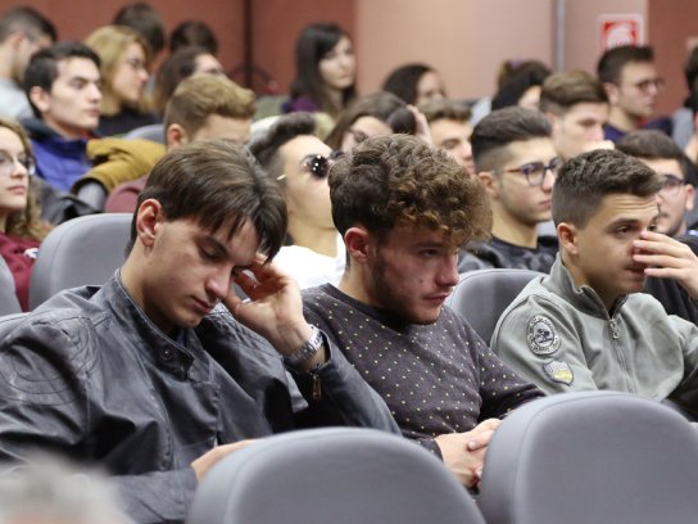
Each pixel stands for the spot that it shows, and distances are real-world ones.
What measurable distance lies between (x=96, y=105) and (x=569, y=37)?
16.4ft

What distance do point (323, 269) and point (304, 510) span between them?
302 centimetres

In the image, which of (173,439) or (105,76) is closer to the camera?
(173,439)

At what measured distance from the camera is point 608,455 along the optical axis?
3009mm

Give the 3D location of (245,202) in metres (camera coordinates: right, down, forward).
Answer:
(-0.15, -0.09, 3.31)

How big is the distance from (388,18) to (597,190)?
29.0ft

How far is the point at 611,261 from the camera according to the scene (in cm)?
476

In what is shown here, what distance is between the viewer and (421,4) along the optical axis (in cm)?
1317

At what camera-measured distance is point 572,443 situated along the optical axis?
295 cm

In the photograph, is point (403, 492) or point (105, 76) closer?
point (403, 492)

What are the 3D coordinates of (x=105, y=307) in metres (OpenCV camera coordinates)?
(-0.36, 0.07, 3.28)

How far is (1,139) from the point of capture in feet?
22.5

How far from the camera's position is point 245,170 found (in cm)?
337

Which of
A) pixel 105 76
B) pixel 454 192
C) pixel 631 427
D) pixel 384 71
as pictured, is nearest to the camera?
pixel 631 427

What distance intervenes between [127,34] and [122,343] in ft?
25.1

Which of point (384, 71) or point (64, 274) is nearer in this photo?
point (64, 274)

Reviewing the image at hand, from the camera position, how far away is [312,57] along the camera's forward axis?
38.5 ft

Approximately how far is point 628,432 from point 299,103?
8.16 meters

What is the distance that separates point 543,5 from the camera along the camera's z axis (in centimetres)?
1320

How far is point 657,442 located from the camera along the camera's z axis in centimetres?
307

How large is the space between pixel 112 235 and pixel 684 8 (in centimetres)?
901

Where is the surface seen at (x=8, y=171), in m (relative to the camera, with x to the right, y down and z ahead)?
(-1.04, -0.28, 6.76)

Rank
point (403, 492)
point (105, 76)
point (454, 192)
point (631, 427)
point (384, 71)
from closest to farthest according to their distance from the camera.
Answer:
1. point (403, 492)
2. point (631, 427)
3. point (454, 192)
4. point (105, 76)
5. point (384, 71)
